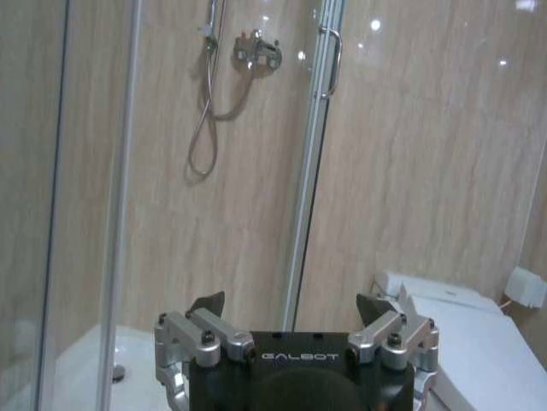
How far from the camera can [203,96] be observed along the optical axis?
1259mm

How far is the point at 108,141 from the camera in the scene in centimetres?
118.9

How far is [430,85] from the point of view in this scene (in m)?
1.32

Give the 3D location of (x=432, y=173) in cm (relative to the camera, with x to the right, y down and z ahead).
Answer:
(73.4, -11.9, 134.4)

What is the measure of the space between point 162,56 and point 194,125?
0.853ft

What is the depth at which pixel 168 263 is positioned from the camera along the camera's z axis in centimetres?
130.4

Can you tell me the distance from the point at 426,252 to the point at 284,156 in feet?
2.56

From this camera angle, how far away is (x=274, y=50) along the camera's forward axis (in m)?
1.23

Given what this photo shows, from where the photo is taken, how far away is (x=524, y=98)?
4.395 ft

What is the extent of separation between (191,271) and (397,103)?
1129 millimetres

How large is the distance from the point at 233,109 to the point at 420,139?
88.1 cm

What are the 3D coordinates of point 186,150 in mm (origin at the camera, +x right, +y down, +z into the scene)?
(-423, -192, 1271)

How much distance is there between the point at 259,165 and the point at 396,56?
2.418 feet

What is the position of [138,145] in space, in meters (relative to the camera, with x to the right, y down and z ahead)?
(-0.632, -0.203, 1.249)

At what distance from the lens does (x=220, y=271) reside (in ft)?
4.32

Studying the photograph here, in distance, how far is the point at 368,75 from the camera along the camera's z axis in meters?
1.30

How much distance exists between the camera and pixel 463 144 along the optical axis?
1343 millimetres

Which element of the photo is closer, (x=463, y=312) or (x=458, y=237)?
(x=463, y=312)

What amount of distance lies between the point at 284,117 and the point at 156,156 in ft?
1.95
